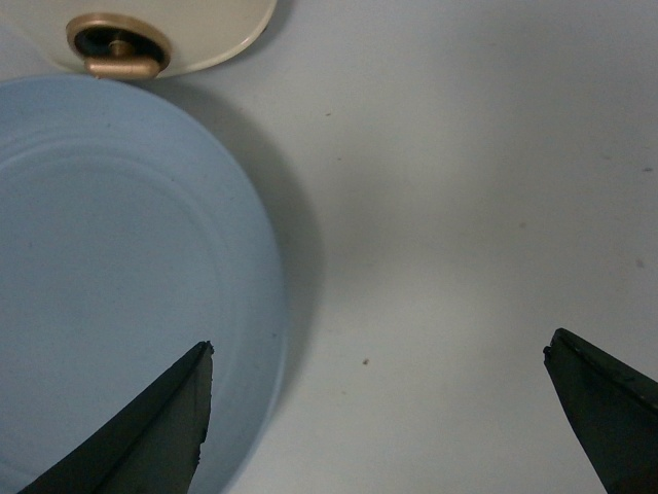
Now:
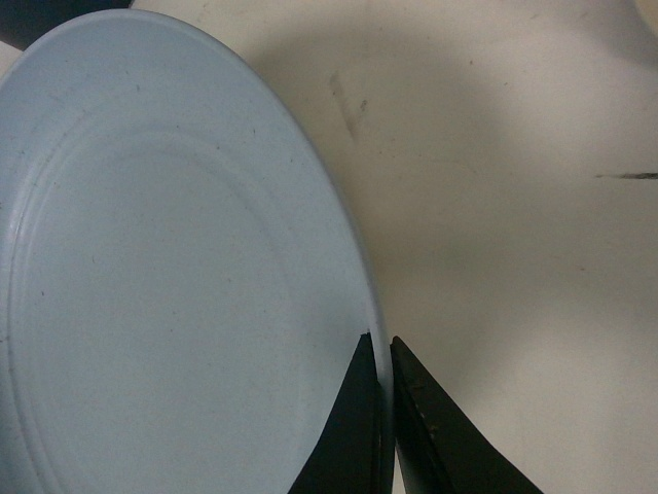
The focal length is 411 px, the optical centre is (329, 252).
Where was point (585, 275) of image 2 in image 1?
[2, 219]
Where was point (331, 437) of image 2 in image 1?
on the gripper
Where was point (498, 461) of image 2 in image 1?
on the gripper
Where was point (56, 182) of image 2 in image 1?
out of view
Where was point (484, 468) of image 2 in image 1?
on the gripper
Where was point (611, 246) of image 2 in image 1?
[17, 199]
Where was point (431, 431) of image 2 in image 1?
on the gripper
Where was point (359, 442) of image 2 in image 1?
on the gripper
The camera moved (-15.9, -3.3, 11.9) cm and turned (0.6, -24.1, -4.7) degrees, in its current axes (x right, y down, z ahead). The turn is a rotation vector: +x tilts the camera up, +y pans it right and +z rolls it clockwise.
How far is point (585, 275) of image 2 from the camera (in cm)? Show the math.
Same point in image 1: (2, 219)
Lens distortion: small
With the camera's turn undone = (2, 219) rotated by (-0.6, 24.1, 4.7) degrees = (226, 214)
Disparity in x = 226 - 585 = -359 px
Pixels from centre = 226 - 329 = -103 px
Depth = (focal length · move right - pixels from centre · move ahead) / disparity = (411 · (-15.9) - (-103) · 11.9) / (-359) = (-6534.9 - (-1225.7)) / (-359) = -5309.2 / (-359) = 14.8 cm
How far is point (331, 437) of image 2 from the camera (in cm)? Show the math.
Same point in image 1: it moves with the camera, so can't triangulate
Depth by eye ≈ 7.0 cm
